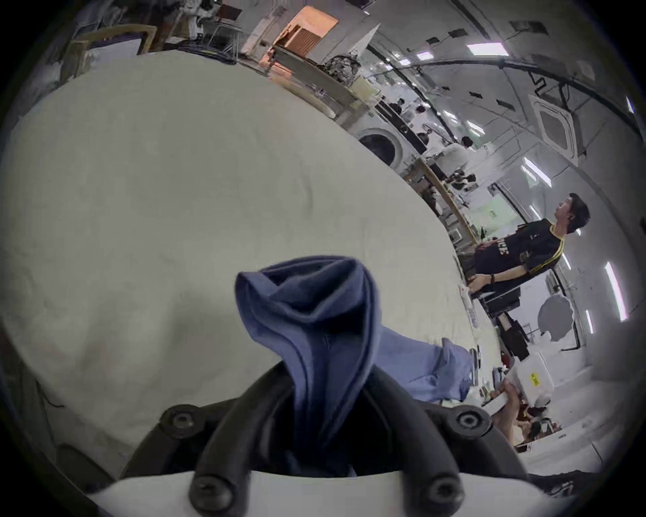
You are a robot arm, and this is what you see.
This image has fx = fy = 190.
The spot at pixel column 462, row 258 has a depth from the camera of 109 centimetres.
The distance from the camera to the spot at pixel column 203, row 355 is 14 centimetres.
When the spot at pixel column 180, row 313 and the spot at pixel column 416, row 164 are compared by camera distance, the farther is the spot at pixel column 416, row 164.
